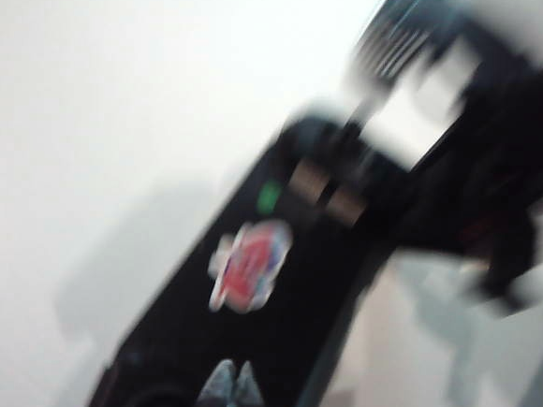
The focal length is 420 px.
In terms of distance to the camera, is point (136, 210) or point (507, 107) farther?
point (136, 210)

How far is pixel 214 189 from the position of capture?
0.247m

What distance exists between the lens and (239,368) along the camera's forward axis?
19.0 centimetres

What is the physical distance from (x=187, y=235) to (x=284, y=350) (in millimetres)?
80

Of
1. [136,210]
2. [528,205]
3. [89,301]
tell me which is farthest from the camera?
[136,210]

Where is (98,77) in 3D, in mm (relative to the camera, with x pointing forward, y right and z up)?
(244, -97, 71)

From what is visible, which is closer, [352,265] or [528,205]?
[528,205]

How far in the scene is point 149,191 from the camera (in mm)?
232

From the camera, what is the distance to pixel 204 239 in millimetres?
208

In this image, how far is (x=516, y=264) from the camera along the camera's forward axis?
0.515ft

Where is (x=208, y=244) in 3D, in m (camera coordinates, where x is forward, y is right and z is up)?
(0.208, -0.031, -0.020)

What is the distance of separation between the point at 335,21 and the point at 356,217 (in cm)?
17.7

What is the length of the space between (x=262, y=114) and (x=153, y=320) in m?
0.150

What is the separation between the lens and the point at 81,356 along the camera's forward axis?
194 millimetres

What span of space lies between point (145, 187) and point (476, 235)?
16.7cm

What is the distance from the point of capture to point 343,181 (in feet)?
0.791

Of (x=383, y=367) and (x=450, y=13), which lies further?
(x=383, y=367)

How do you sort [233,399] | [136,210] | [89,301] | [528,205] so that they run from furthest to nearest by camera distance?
[136,210] → [89,301] → [528,205] → [233,399]

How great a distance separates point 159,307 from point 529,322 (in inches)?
10.21

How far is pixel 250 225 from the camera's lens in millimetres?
218

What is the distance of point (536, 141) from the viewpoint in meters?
0.174

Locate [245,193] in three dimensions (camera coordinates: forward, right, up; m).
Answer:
(0.225, -0.014, 0.005)

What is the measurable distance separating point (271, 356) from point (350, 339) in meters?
0.066
